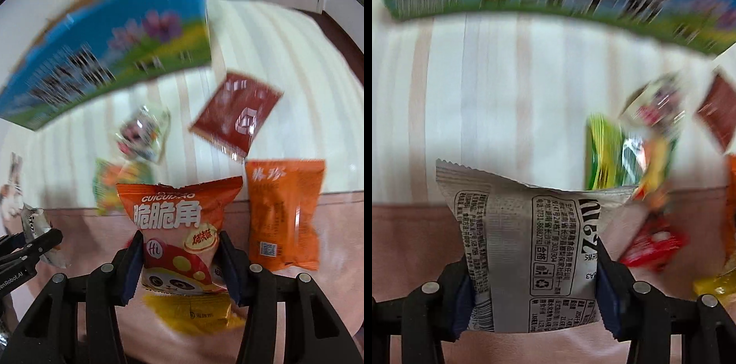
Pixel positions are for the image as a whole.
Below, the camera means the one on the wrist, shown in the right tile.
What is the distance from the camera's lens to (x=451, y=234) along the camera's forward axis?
0.161 m

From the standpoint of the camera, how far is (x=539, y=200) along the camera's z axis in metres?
0.092

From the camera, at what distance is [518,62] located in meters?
0.159

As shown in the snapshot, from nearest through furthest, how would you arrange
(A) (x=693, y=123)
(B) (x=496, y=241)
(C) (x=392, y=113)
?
(B) (x=496, y=241) → (C) (x=392, y=113) → (A) (x=693, y=123)

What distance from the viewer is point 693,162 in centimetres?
19.9

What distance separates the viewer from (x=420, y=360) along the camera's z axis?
0.041m

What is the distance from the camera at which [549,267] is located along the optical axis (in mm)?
89

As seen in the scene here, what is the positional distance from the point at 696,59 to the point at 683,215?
16.5 centimetres

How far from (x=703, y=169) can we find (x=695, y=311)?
0.574 ft

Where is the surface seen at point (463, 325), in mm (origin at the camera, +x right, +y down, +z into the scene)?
(-31, 52, 71)

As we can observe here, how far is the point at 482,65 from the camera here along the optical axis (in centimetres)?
15.3

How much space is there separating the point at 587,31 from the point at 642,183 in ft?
0.435

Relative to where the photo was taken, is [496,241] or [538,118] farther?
[538,118]

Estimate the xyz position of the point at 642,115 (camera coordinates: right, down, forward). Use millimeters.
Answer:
(74, -54, 184)

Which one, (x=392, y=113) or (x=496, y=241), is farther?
(x=392, y=113)

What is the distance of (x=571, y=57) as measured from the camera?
168 mm

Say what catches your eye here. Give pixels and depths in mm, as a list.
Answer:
- grey packet [533, 253]: 87 mm

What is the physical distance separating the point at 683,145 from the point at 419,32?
0.245m
